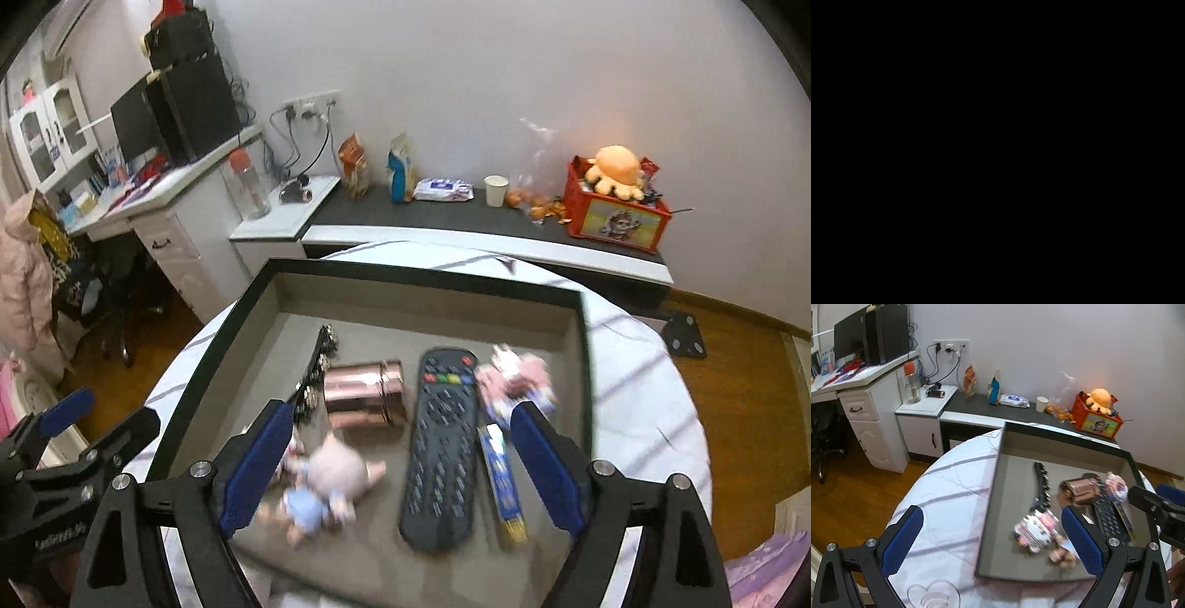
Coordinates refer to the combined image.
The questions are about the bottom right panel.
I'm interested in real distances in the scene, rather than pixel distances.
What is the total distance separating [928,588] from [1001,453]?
24.4 cm

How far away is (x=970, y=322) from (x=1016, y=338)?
30.8cm

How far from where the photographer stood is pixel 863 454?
1122 millimetres

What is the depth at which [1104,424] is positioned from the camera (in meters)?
0.91

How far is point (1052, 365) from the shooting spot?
917mm

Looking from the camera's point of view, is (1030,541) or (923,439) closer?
(1030,541)

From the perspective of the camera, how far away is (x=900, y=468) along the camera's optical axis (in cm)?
103.3

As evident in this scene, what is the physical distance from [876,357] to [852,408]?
31.8cm

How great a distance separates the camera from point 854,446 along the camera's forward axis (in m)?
1.17

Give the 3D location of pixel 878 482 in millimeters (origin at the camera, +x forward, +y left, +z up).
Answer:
(981, 872, -191)

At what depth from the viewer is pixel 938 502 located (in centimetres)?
22.0

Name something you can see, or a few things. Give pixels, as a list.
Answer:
- clear heart [934,602]

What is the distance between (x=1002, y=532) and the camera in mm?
203

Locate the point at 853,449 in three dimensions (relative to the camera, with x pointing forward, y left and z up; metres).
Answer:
(1.139, 1.365, 0.067)

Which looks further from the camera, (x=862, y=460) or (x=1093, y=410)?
(x=862, y=460)

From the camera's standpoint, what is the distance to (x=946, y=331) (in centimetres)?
81.8

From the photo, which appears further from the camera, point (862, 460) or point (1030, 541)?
point (862, 460)

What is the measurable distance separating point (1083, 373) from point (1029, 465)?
3.246ft
